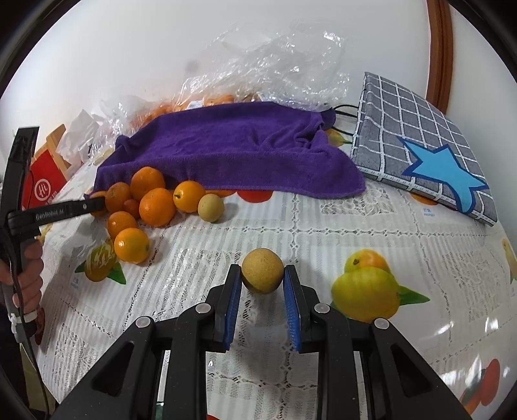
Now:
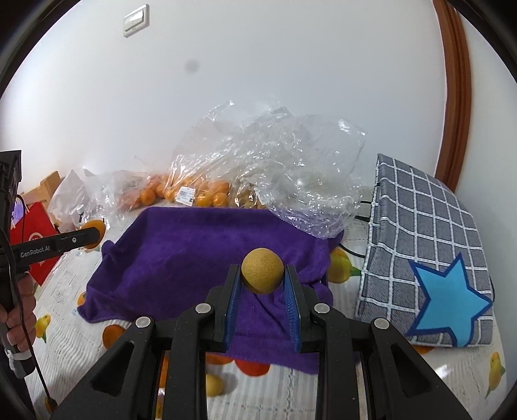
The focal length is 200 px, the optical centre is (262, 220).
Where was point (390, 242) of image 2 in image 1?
[377, 119]
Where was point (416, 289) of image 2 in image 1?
[406, 151]
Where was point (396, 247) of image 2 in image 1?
[383, 125]
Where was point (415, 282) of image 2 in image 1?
[405, 148]
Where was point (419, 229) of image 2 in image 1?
[404, 120]
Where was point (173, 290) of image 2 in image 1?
[182, 156]
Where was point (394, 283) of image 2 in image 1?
[384, 144]
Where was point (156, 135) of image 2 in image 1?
[166, 68]
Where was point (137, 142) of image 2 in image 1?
[147, 77]
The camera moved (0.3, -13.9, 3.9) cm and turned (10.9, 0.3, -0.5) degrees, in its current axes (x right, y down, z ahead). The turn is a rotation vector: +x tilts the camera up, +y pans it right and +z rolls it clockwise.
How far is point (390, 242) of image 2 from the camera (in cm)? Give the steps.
In image 1: (377, 119)
Lens distortion: too large to triangulate
Depth by eye ≈ 23.7 cm
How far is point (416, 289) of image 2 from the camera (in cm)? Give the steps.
In image 1: (406, 151)
Lens distortion: too large to triangulate
Depth by eye ≈ 18.8 cm
